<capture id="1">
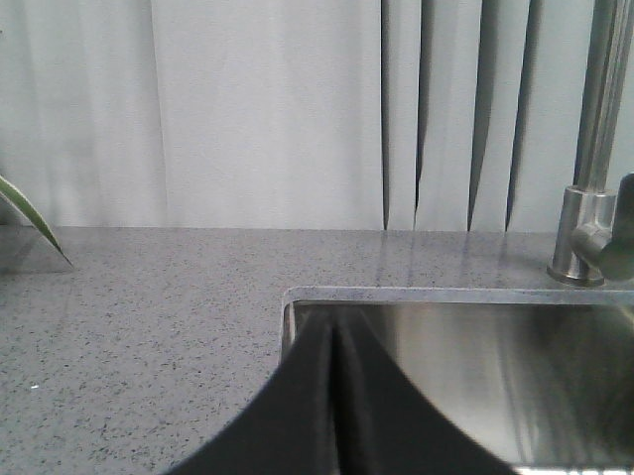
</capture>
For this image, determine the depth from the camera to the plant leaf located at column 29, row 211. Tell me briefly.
Depth: 42 centimeters.
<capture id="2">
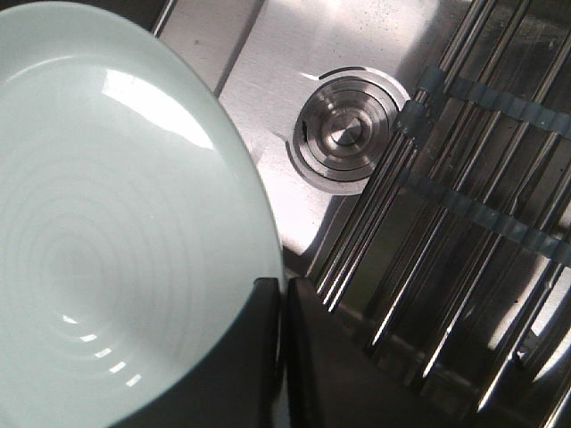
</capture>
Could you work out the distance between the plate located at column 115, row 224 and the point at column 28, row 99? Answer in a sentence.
It's about 5 centimeters.
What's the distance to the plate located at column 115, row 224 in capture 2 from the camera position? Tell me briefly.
Looks like 15 centimeters.
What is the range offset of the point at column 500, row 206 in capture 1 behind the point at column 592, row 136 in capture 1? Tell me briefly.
Just about 16 centimeters.
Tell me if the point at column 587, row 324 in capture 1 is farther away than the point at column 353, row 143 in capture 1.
no
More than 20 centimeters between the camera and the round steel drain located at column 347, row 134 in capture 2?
yes
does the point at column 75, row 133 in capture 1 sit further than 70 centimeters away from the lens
no
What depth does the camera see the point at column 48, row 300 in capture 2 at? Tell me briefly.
Depth: 16 centimeters.
